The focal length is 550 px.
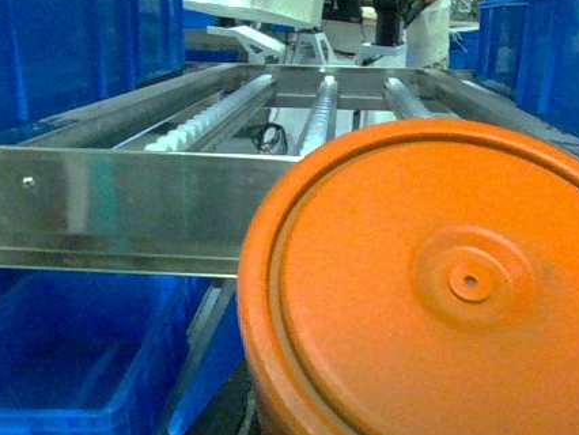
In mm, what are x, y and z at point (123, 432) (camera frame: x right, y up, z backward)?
(-228, -297, -753)

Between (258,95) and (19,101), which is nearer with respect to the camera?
(19,101)

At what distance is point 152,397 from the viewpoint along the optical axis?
87.9 cm

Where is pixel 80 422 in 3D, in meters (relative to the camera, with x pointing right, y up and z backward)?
(-0.269, -0.265, -0.711)

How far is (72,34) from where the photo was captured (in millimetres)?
656

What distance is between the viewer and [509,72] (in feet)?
3.200

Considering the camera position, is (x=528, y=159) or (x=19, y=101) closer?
(x=528, y=159)

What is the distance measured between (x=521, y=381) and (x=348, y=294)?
22 mm

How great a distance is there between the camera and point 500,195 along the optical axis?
63 millimetres

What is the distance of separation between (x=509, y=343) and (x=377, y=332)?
0.015 m

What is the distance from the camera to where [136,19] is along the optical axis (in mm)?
944

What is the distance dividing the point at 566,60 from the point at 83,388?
0.940 meters

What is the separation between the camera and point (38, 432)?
2.360ft

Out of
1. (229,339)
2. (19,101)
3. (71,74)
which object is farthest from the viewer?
(229,339)

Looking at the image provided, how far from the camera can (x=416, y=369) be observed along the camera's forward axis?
5.9 cm

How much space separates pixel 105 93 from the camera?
748 millimetres

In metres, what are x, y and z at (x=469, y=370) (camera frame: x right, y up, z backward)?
(0.020, -0.017, -0.059)

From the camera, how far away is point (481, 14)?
1096 millimetres

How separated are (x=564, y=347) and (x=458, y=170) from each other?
2.4cm

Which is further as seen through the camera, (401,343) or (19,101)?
(19,101)

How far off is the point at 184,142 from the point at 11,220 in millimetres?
209

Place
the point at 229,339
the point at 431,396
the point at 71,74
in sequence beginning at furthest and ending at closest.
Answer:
1. the point at 229,339
2. the point at 71,74
3. the point at 431,396
